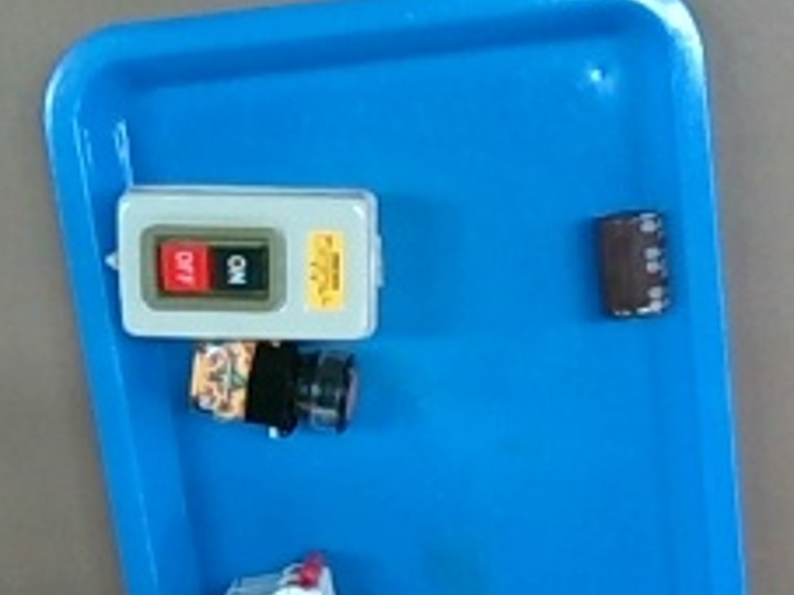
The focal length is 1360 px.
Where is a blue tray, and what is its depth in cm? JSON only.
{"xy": [522, 498], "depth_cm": 60.3}
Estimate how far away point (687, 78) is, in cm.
53.8
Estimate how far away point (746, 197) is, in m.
0.57
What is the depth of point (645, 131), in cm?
56.2
